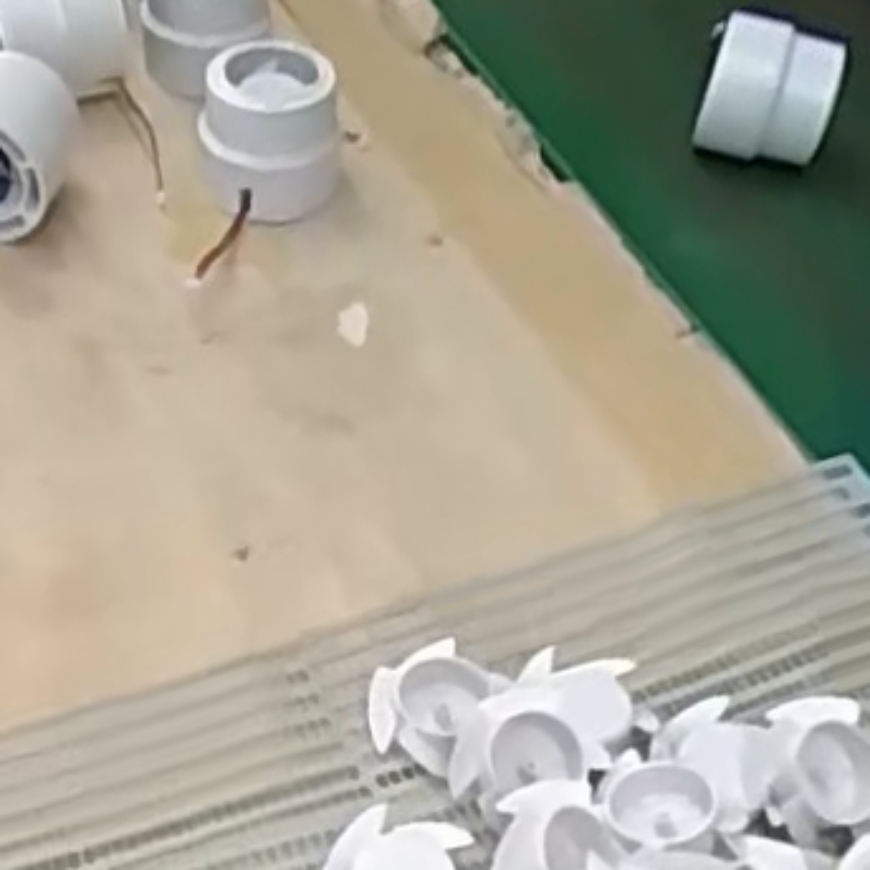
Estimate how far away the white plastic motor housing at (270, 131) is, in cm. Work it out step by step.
Edge pixels: (270, 36), (269, 225)
Physical span ≈ 7.2 cm
Apparent span = sqrt((270 - 269)^2 + (225 - 36)^2) = 189 px
Focal length ≈ 1580 px
Depth = focal length * physical span / apparent span = 1580 * 7.2 / 189 = 60.2 cm
